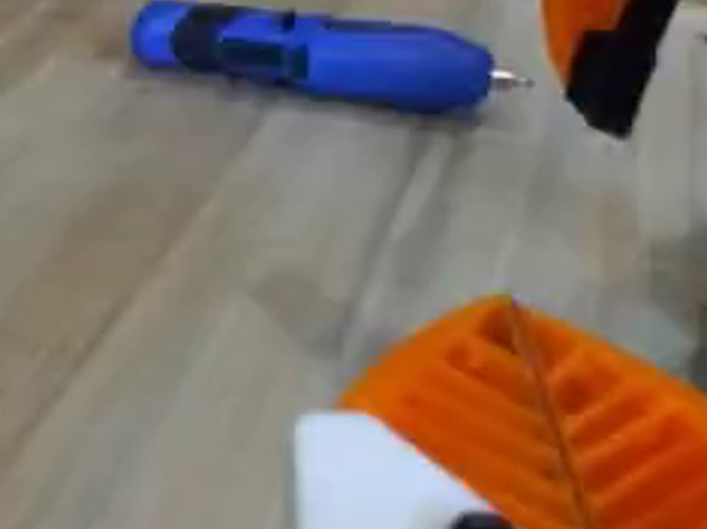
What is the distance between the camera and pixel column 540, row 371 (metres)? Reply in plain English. Pixel column 540, row 371 is at a depth of 0.151 m.
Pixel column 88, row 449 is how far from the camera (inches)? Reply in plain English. The estimated depth of pixel column 88, row 449 from the camera is 15.1 in.
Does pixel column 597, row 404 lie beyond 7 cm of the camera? Yes
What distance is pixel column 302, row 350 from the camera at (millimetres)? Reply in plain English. Measured from the camera, pixel column 302, row 350 is 446 mm away.
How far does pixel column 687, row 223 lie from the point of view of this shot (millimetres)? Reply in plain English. In this image, the depth of pixel column 687, row 223 is roughly 572 mm.
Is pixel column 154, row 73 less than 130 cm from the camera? Yes
